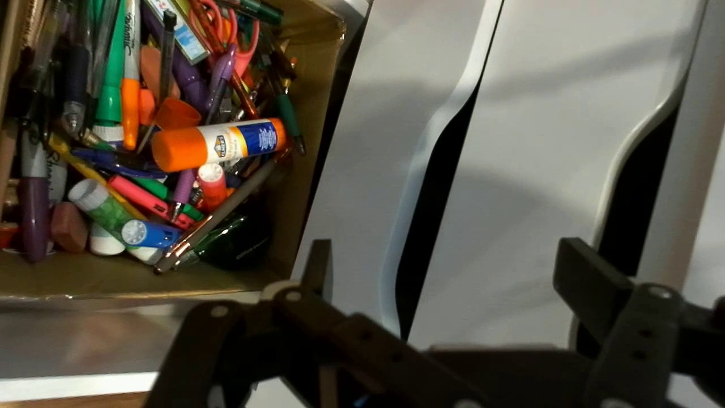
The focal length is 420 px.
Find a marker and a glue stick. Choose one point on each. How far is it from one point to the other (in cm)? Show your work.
Marker: at (142, 233), depth ≈ 27.1 cm
Glue stick: at (187, 148), depth ≈ 27.3 cm
Offset in the image plane ≈ 6.3 cm
Depth offset = 27.3 - 27.1 = 0.2 cm
Distance = sqrt(offset in the image plane^2 + depth offset^2) = sqrt(6.3^2 + 0.2^2) = 6.3 cm
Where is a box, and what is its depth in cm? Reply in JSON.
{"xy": [74, 275], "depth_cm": 26.1}
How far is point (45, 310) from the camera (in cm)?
29.5
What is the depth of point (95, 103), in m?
0.27
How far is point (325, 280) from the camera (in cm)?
12.9
